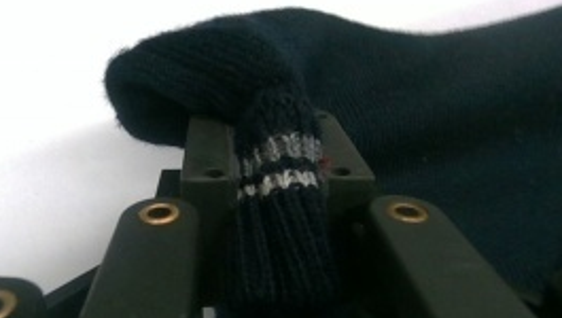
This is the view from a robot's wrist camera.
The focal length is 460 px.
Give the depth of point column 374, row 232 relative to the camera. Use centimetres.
approx. 7.9 cm
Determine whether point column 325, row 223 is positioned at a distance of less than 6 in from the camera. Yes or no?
yes
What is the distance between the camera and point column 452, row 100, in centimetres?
approx. 18.4 cm
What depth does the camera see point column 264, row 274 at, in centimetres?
approx. 8.6 cm
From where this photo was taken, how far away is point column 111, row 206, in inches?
approx. 5.4 in
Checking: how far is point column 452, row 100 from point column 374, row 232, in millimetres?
approx. 121 mm
